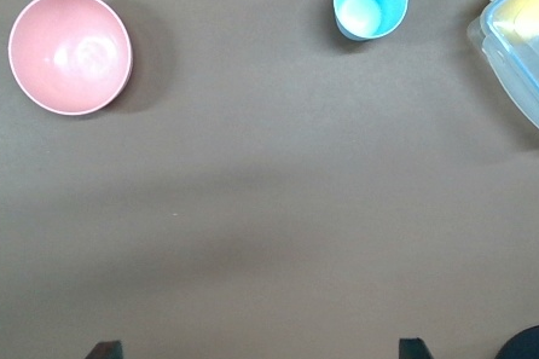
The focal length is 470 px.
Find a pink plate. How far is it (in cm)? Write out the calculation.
Location: (69, 44)
Opposite edges: (9, 52), (131, 52)
Apparent size = 131 - 9 = 122 px
Real size ≈ 13.3 cm
Depth = focal length × real size / apparent size = 470 × 13.3 / 122 = 51.2 cm
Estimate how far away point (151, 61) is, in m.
0.566
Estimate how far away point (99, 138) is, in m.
0.579
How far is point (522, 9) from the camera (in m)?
0.501
